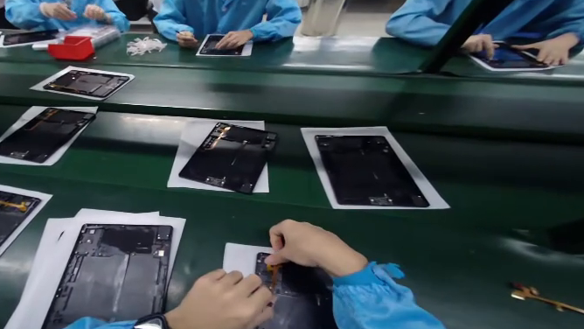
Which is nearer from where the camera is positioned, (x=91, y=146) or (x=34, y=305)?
(x=34, y=305)

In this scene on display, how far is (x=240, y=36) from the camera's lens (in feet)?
3.031

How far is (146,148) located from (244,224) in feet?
1.027

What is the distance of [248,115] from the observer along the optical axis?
687mm

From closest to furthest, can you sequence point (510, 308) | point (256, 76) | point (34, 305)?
point (34, 305) < point (510, 308) < point (256, 76)

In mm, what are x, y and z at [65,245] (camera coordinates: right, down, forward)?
(-351, 175, 342)

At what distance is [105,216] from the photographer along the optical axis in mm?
396

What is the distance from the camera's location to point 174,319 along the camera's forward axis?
0.887ft

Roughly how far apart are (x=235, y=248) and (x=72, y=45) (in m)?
0.977

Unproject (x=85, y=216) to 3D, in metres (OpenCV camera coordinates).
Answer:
(-0.351, 0.122, 0.387)

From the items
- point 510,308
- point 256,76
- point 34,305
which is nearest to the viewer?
point 34,305

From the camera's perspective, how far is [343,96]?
966 millimetres

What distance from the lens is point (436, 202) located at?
599mm

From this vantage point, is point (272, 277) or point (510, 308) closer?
point (272, 277)

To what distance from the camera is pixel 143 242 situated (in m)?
0.377

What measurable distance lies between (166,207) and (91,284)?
190 millimetres

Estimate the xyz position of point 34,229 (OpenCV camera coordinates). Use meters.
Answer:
(-0.429, 0.150, 0.349)

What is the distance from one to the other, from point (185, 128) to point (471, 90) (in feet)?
2.843

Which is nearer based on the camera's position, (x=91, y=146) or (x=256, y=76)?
(x=91, y=146)

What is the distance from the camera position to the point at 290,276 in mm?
423

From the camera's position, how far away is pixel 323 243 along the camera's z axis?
1.191ft

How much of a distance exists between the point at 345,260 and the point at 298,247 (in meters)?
0.052

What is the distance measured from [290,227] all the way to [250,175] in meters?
0.185
